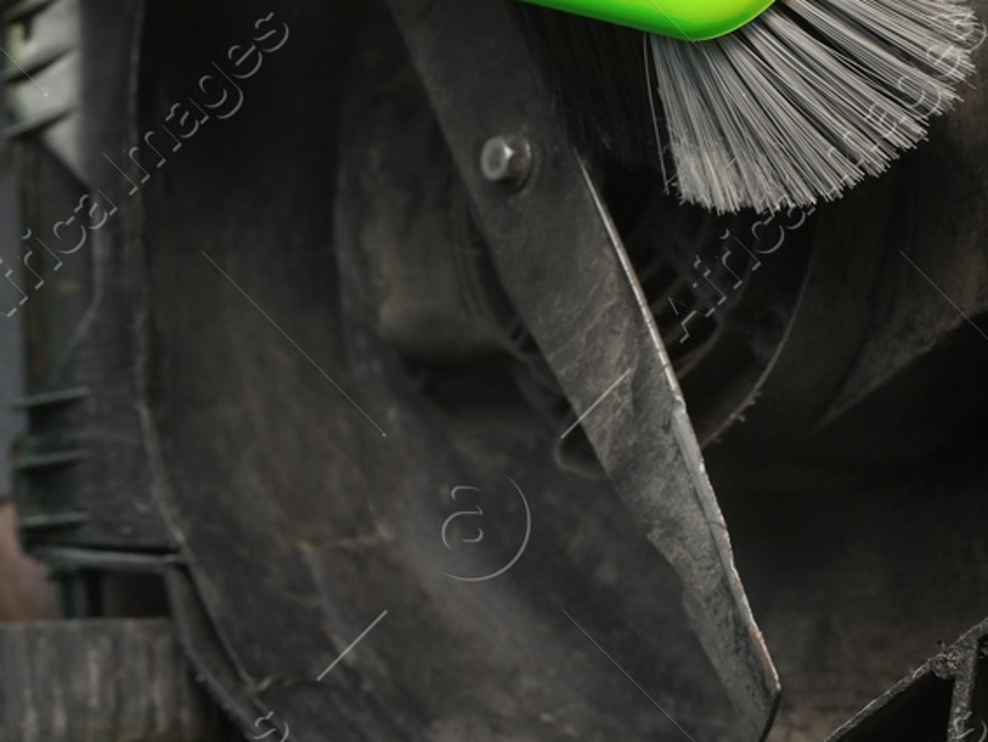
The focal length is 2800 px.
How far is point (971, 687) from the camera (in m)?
0.76
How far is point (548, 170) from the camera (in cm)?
90.6
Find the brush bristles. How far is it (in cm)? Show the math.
Pixel: (814, 86)
Opposite edges: (667, 163), (964, 6)
Size in the image = sqrt((964 - 667)^2 + (163 - 6)^2) = 336 px
Actual size: about 9.9 cm
Depth = focal length * actual size / size in the image = 2800 * 9.9 / 336 = 82.5 cm
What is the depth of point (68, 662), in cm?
102.8
